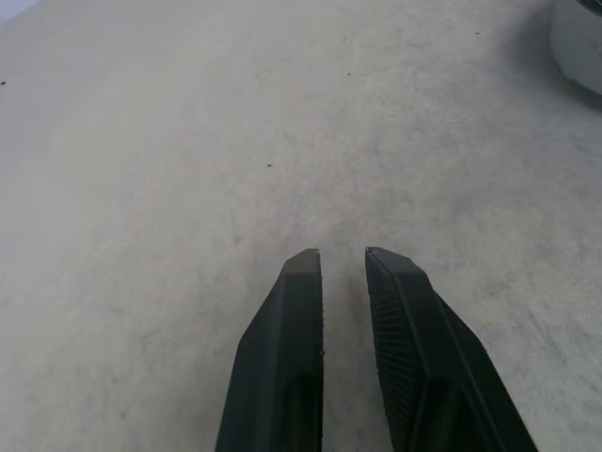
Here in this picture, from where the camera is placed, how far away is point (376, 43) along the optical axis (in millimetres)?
186

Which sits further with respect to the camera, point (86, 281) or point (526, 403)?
point (86, 281)

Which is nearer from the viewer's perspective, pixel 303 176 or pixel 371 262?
pixel 371 262

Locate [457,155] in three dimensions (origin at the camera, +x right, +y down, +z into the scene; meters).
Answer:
(0.056, -0.026, 0.133)

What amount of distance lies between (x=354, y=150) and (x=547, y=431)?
109 mm

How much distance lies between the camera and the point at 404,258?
0.304ft

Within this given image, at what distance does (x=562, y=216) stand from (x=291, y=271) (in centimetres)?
8.6

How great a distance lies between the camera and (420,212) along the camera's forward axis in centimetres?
12.5

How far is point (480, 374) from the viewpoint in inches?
2.39

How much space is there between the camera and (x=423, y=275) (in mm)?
79

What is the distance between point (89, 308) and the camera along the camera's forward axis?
14.9 centimetres

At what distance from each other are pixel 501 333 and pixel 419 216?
4.4cm

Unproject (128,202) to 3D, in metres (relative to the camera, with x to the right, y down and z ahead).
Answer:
(-0.084, -0.012, 0.179)

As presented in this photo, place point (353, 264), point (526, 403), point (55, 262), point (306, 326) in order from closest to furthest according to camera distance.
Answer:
point (306, 326) < point (526, 403) < point (353, 264) < point (55, 262)

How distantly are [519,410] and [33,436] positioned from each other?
5.99 inches

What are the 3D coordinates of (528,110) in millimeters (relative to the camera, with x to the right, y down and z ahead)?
(83, -43, 134)

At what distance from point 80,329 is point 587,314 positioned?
17.0 centimetres

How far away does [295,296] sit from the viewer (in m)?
0.07

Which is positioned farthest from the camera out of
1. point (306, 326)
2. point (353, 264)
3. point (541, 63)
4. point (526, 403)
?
point (541, 63)

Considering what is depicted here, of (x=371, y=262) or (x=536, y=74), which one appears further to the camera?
(x=536, y=74)

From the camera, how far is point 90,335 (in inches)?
5.57

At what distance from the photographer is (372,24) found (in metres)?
0.20

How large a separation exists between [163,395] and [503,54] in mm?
185
